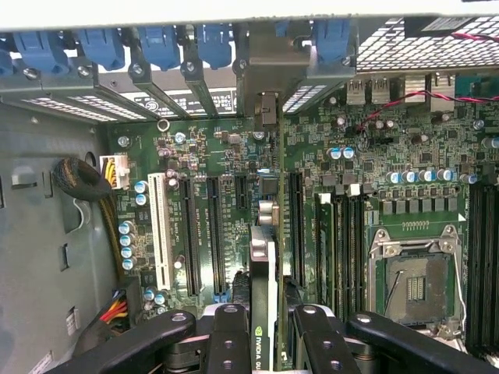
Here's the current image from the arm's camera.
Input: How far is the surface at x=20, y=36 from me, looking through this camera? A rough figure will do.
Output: Approximately 100 mm.
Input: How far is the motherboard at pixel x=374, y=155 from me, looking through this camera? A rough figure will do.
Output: Approximately 234 mm.
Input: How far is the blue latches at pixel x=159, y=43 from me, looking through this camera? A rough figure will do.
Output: Approximately 104 mm.
